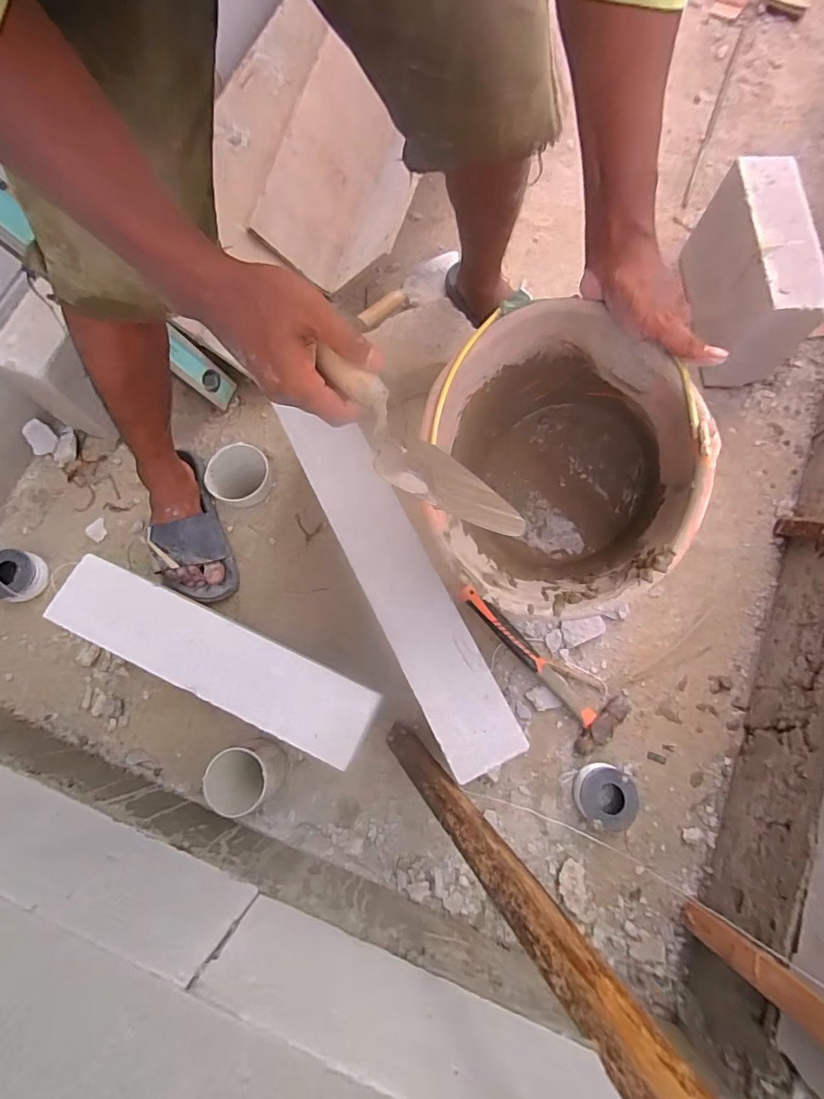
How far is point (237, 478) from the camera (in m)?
0.894
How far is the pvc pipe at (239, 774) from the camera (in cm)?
73.7
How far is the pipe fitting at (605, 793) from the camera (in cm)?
76.8
